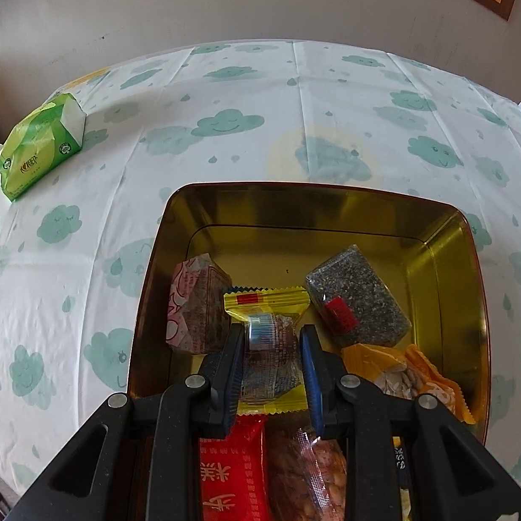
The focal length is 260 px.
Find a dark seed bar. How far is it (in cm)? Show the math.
Location: (358, 302)
Endpoints: (326, 325), (386, 285)
Apparent span = √((386 - 326)² + (325 - 285)²) = 72 px
Real span ≈ 3.9 cm
Depth = focal length · real span / apparent span = 260 · 3.9 / 72 = 14.1 cm
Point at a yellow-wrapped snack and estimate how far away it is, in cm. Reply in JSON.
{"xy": [269, 346], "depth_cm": 10.9}
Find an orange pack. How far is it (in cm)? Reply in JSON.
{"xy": [407, 374], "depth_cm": 10.1}
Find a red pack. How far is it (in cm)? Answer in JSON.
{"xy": [231, 478], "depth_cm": 9.2}
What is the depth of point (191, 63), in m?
0.289
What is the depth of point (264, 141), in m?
0.212
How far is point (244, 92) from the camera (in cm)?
24.6
